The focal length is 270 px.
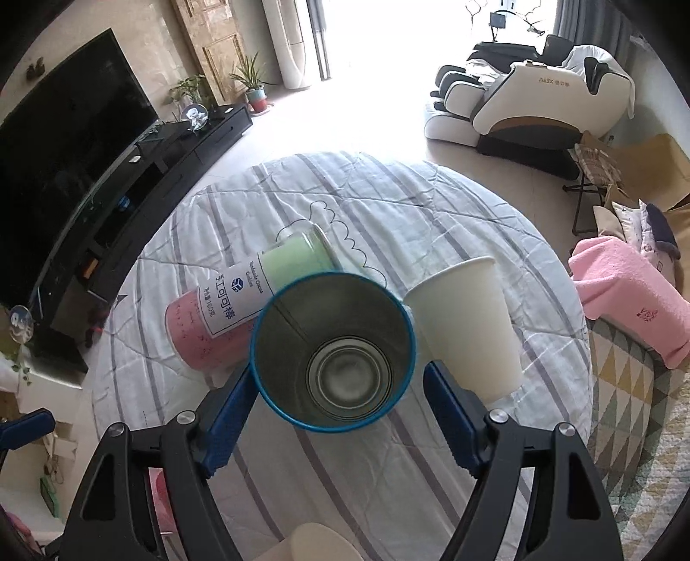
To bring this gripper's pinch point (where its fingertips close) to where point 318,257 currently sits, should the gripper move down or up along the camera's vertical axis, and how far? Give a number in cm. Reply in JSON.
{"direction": "up", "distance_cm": 6.1}

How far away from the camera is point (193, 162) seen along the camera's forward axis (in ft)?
4.260

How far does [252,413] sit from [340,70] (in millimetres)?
2927

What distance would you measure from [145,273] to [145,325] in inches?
2.75

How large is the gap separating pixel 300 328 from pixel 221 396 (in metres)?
0.057

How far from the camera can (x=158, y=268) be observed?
0.843 feet

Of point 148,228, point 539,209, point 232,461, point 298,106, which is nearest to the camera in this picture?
point 232,461

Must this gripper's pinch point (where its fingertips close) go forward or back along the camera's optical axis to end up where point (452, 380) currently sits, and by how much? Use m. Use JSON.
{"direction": "back", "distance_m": 0.036}

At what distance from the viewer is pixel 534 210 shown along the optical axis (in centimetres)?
107.3

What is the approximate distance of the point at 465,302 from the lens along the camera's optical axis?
0.474ft

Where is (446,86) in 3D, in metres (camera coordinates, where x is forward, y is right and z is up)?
(1.088, 0.619, 1.209)

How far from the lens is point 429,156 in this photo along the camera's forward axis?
4.200 feet

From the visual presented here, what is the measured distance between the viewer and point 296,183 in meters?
0.281

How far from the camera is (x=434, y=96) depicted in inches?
50.52

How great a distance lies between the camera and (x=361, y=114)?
1.535m

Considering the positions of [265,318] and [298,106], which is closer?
[265,318]

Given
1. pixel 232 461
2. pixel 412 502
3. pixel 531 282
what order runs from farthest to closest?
1. pixel 531 282
2. pixel 232 461
3. pixel 412 502

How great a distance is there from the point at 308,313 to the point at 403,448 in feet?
0.408

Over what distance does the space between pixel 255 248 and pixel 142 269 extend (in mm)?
163

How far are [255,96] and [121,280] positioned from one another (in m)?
1.663

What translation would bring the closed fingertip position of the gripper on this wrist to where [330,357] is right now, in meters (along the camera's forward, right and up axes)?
(0.042, -0.007, -0.004)

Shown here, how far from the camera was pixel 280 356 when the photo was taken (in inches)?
4.89

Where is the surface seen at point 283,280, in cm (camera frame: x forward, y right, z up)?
(16.3, -3.5, 0.9)

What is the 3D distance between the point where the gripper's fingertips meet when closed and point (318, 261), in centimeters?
7.1

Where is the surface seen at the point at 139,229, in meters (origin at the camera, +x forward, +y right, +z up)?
(1.127, -1.106, 0.367)

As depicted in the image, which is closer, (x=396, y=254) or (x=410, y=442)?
(x=410, y=442)

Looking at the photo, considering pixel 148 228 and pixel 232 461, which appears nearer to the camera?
pixel 232 461
